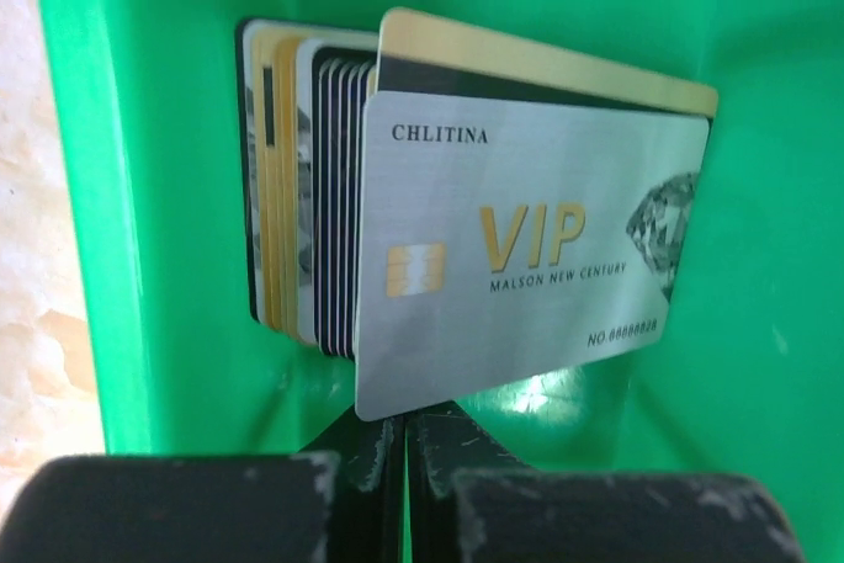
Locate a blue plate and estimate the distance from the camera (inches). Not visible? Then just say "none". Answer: none
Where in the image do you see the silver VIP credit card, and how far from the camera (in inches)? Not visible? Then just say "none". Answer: 516,259, 3.9 inches
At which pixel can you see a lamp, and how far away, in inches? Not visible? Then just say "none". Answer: none
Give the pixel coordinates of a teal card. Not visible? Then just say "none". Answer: none
